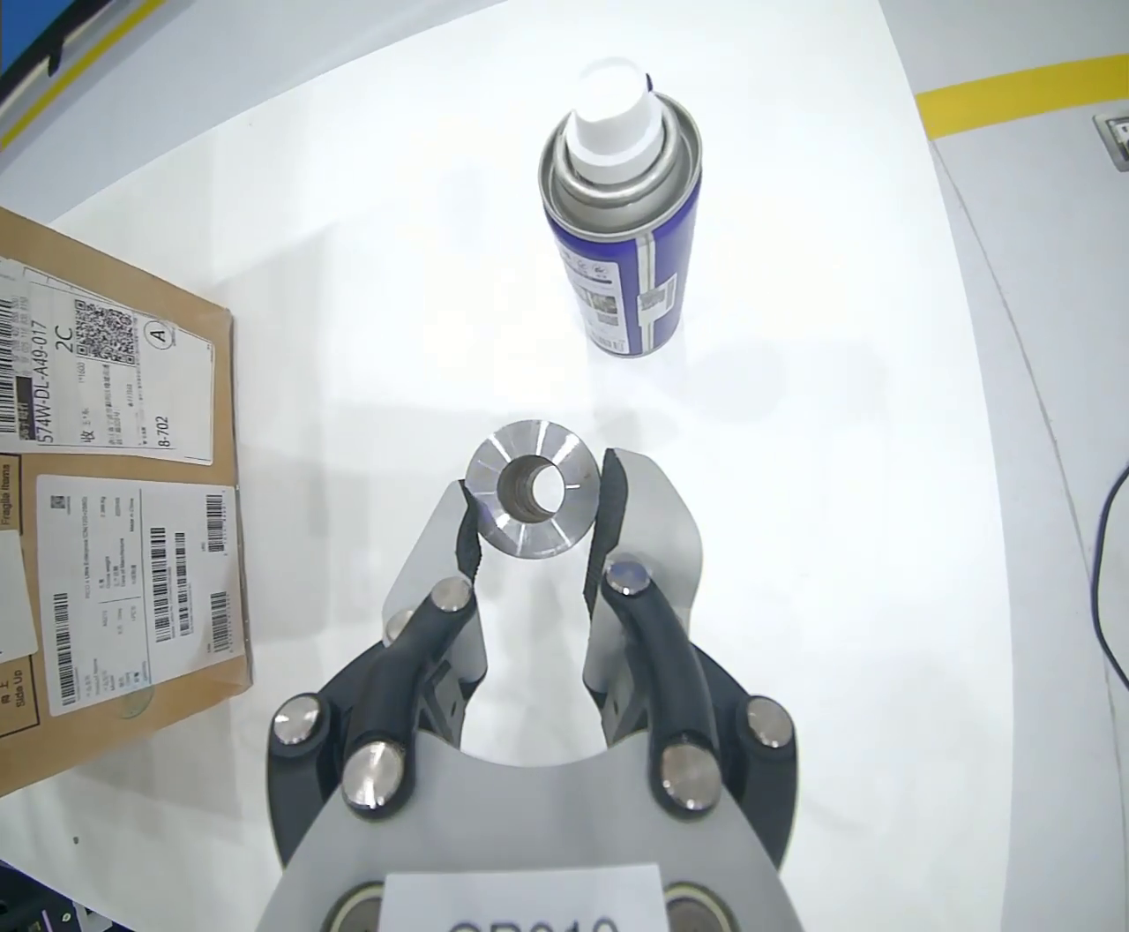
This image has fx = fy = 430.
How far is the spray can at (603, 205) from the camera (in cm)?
11.8
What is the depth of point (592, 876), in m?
0.050
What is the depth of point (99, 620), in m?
0.173
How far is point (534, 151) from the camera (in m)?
0.220
